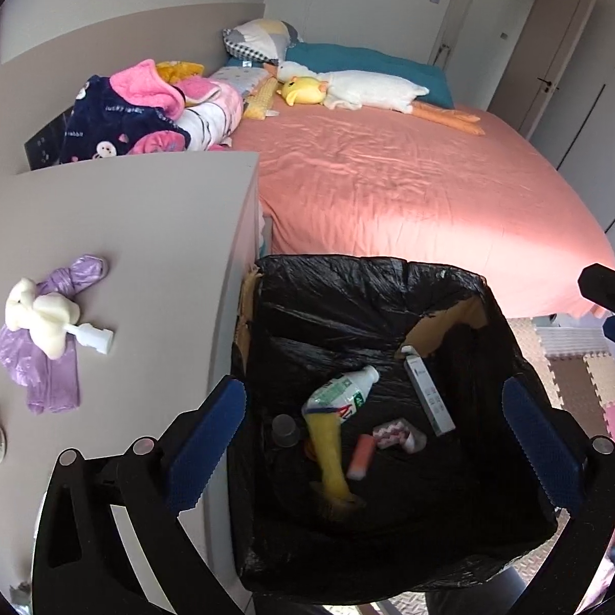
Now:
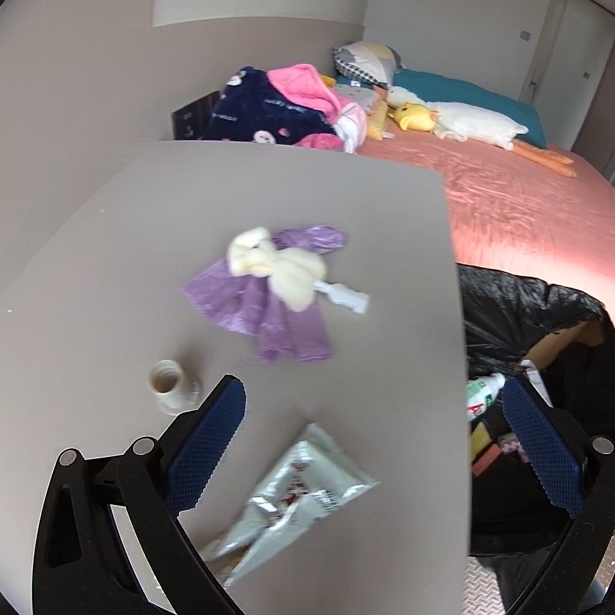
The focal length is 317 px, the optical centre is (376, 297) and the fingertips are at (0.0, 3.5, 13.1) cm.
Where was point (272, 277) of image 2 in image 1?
[30, 330]
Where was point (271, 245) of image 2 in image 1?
[29, 297]
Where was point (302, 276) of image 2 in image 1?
[49, 324]
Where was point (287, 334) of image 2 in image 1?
[44, 385]
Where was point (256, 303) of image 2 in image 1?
[29, 355]
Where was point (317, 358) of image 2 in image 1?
[63, 409]
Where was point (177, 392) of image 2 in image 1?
out of view
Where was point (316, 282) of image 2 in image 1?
[65, 326]
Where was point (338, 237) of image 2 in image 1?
[95, 267]
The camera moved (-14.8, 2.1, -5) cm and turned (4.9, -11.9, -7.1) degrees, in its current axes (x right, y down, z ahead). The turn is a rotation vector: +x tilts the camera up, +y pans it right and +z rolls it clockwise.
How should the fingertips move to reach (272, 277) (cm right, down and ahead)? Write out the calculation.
In image 1: (30, 330)
Lens distortion: too large to triangulate
Depth by eye ≈ 21.7 cm
Right of the camera ≈ -7.4 cm
Down from the camera ≈ -1.4 cm
From the fingertips = (right, down, depth) - fingertips = (-7.4, -1.4, 21.7) - (0.0, 3.5, 13.1) = (-7.4, -4.9, 8.6) cm
Is that point where the fingertips would close? no
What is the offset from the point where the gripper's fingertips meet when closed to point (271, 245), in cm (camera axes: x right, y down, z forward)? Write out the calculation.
In image 1: (29, 297)
Lens distortion: too large to triangulate
Depth by eye ≈ 22.2 cm
Right of the camera ≈ -7.7 cm
Down from the camera ≈ -3.9 cm
From the fingertips = (right, down, depth) - fingertips = (-7.7, -3.9, 22.2) - (0.0, 3.5, 13.1) = (-7.7, -7.4, 9.1) cm
Is that point where the fingertips would close? no
